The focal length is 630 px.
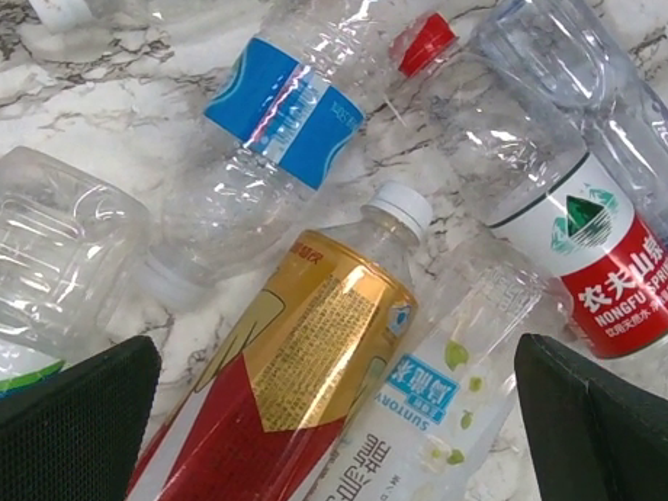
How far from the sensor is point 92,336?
254 mm

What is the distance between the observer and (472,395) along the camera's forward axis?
26.5 cm

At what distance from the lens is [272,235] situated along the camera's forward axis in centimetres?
28.2

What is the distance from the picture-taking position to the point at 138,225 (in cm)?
26.0

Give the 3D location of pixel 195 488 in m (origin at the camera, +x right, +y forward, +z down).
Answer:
(-0.052, 0.235, 0.089)

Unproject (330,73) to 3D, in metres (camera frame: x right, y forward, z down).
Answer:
(-0.001, 0.255, -0.071)

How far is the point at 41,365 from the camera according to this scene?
0.769 ft

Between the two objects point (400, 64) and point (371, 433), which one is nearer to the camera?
point (371, 433)

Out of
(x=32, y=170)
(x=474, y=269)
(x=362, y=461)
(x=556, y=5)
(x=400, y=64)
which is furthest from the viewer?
(x=556, y=5)

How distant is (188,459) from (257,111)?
0.137m

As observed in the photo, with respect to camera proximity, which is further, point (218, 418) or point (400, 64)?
point (400, 64)

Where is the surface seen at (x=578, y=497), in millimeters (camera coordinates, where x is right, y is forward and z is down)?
(43, 106, 43)

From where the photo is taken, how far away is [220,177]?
0.865 ft

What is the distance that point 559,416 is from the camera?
11.7 centimetres

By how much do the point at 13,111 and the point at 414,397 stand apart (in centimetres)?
22.6

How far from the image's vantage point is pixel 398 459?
258 mm

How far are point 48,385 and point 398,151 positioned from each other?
256 mm

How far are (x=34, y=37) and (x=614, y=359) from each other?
0.323 m

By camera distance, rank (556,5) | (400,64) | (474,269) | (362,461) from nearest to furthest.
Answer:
(362,461) < (474,269) < (400,64) < (556,5)

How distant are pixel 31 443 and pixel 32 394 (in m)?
0.014

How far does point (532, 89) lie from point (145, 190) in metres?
0.211

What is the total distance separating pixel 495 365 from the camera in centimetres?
26.9

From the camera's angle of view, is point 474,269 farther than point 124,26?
No
